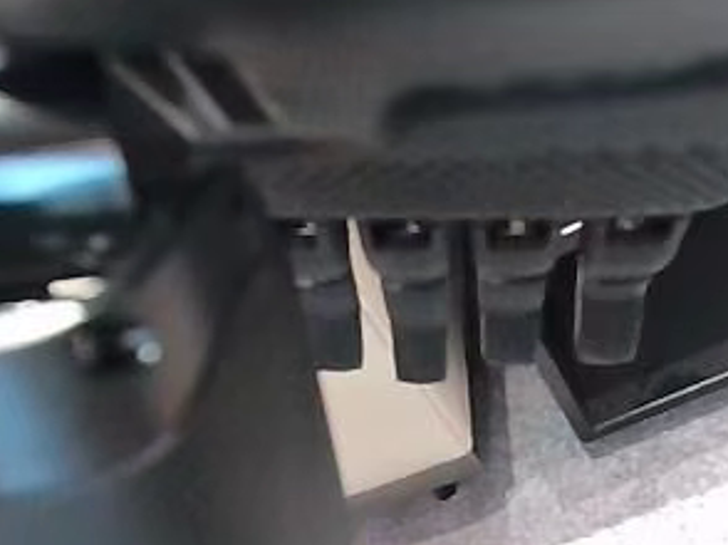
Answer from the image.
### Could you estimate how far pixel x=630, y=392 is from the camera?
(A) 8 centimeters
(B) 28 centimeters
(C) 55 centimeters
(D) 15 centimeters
(C)

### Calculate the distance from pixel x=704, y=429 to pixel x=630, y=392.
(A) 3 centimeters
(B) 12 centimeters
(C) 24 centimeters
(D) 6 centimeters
(D)

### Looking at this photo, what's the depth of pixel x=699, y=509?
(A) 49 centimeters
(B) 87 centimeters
(A)

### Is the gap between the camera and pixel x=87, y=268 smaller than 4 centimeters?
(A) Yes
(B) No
(B)

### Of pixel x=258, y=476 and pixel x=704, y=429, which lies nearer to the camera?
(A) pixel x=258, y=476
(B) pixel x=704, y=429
(A)

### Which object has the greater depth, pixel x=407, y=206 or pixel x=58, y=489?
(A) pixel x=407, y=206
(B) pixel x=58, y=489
(A)

